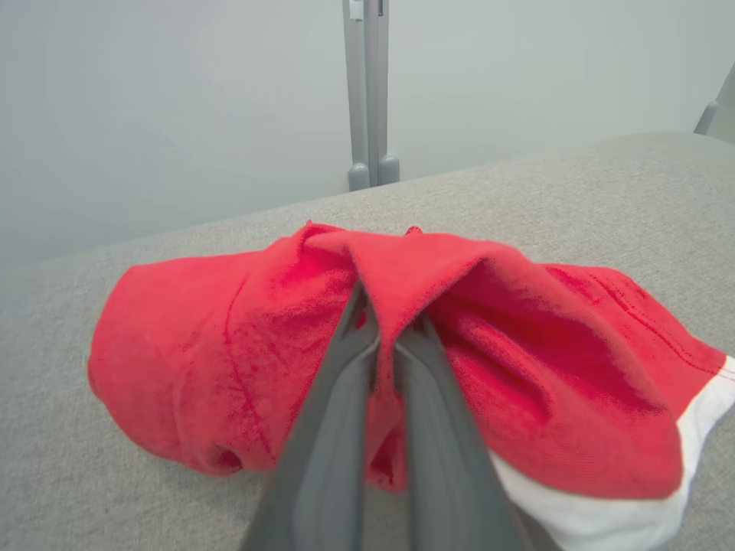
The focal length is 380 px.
- Tell me the distance from the viewpoint to point (x=698, y=98).
- ~85 cm
- depth of point (x=15, y=41)
- ~38 cm
- Give me the depth of point (x=21, y=333).
- ~22 cm
- the depth at point (x=96, y=471)?
- ~16 cm
- Depth to point (x=374, y=177), please.
- ~67 cm
- Is point (x=354, y=123) or is point (x=692, y=291) the farther one from the camera?
- point (x=354, y=123)
